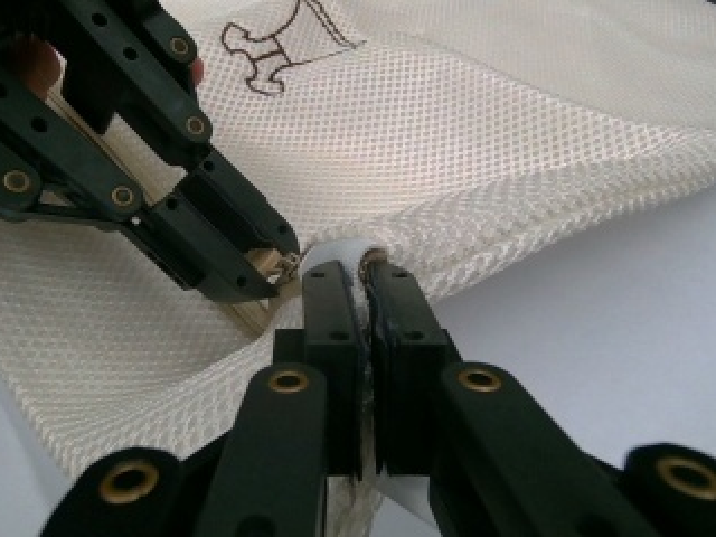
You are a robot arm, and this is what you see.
distance from camera to the point at [385, 403]: 8 cm
distance from camera to the point at [571, 368]: 20 cm
distance from camera to the point at [598, 182]: 18 cm
distance from camera to the point at [63, 347]: 16 cm
distance from camera to the point at [209, 253]: 13 cm
